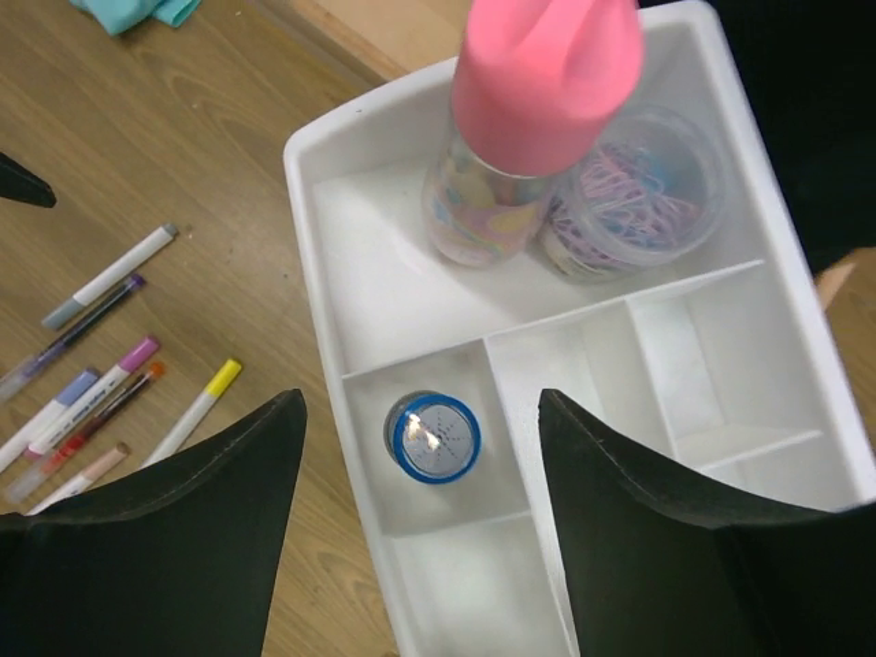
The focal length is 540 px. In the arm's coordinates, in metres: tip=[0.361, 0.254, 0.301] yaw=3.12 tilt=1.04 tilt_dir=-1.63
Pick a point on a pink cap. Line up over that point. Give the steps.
Pink cap: pixel (549, 67)
Where the gripper would land: (418, 404)
Offset right in the picture: about 0.026 m
Offset up in the picture: about 0.066 m
Picture right, in the arm's axes = (cos(yaw), sin(yaw)) = (cos(3.12), sin(3.12)) = (-1.000, 0.022)
Picture up, in the arm's axes = (-sin(yaw), cos(yaw)) = (-0.022, -1.000)
Move = offset right * picture right + offset up * picture up = 0.026 * (-1.000, 0.022) + 0.066 * (-0.022, -1.000) = (-0.027, -0.065) m
New position = tip + move = (0.361, 0.254) + (-0.027, -0.065) = (0.334, 0.189) m
Length of the move = sqrt((-0.027)^2 + (-0.065)^2) = 0.070 m
Already lined up (within 0.02 m)? 0.070 >= 0.02, so no
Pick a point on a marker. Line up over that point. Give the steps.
Marker: pixel (162, 236)
Where the gripper would land: (418, 404)
Offset right in the picture: about -0.197 m
Offset up in the picture: about 0.144 m
Picture right, in the arm's axes = (cos(yaw), sin(yaw)) = (cos(3.12), sin(3.12)) = (-1.000, 0.022)
Picture up, in the arm's axes = (-sin(yaw), cos(yaw)) = (-0.022, -1.000)
Move = offset right * picture right + offset up * picture up = -0.197 * (-1.000, 0.022) + 0.144 * (-0.022, -1.000) = (0.194, -0.148) m
New position = tip + move = (0.361, 0.254) + (0.194, -0.148) = (0.555, 0.106) m
Length of the move = sqrt(0.194^2 + (-0.148)^2) = 0.244 m
Already lined up (within 0.02 m)? 0.244 >= 0.02, so no
